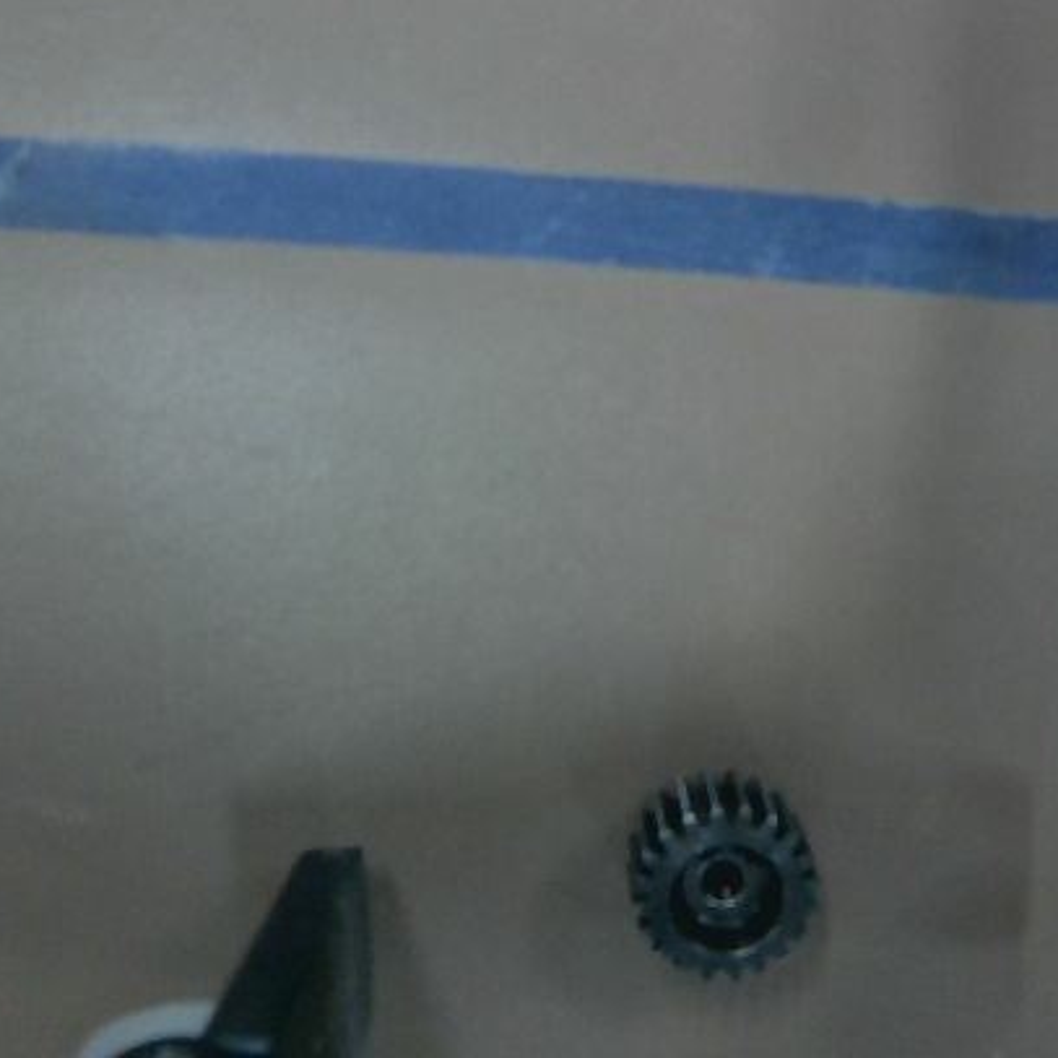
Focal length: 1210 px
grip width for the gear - 2.2 cm
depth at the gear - 14.2 cm
